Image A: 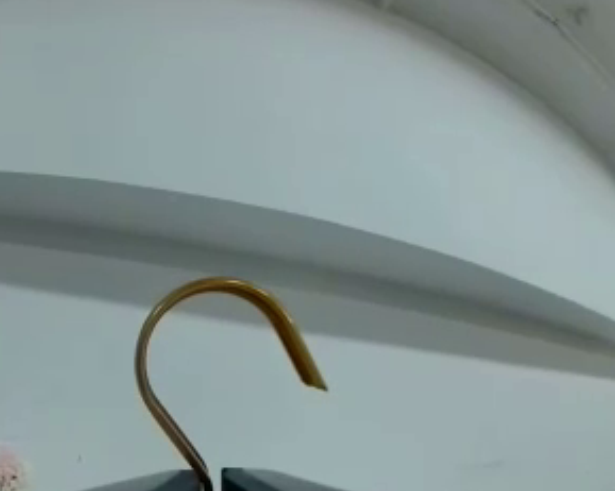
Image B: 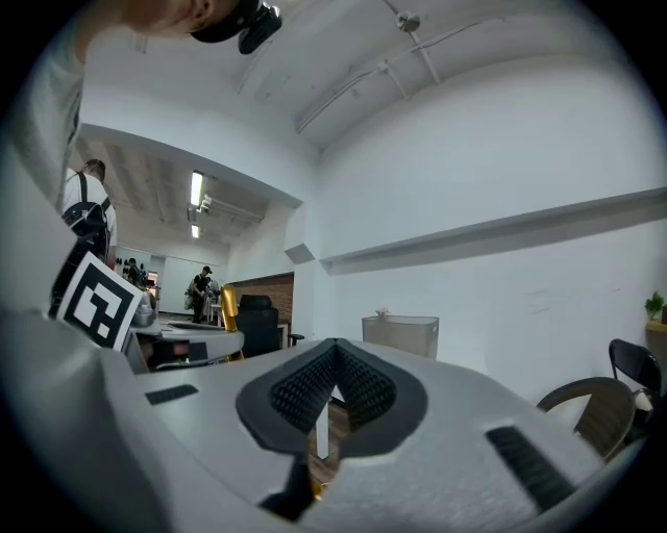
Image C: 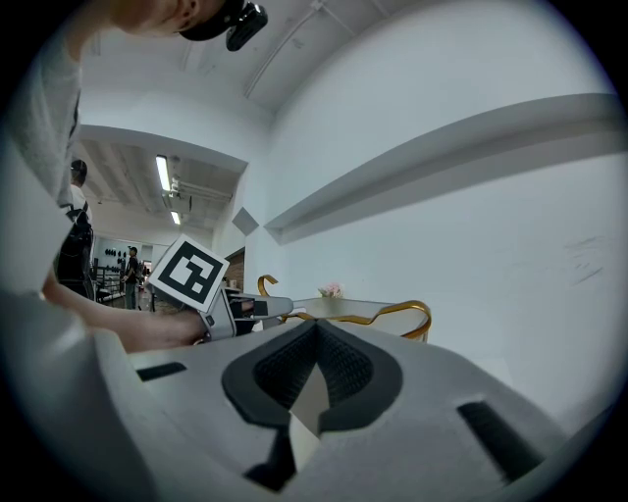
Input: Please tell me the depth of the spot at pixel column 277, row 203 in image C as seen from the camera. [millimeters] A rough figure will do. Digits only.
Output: 1003
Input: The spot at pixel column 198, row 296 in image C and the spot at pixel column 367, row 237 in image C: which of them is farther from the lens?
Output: spot at pixel column 367, row 237 in image C
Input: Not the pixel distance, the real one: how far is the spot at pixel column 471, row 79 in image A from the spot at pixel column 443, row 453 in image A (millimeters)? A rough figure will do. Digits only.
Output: 1554
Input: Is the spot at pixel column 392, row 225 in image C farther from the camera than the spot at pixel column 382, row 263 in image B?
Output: no
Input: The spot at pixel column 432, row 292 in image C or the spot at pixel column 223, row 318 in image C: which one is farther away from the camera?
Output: spot at pixel column 432, row 292 in image C
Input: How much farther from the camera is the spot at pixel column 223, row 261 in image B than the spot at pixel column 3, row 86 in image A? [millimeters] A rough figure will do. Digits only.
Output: 5009
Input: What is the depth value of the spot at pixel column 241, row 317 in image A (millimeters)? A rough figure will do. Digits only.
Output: 585
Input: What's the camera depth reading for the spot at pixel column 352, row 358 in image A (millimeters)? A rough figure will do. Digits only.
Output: 641
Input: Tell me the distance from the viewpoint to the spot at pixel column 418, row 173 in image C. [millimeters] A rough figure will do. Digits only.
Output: 481
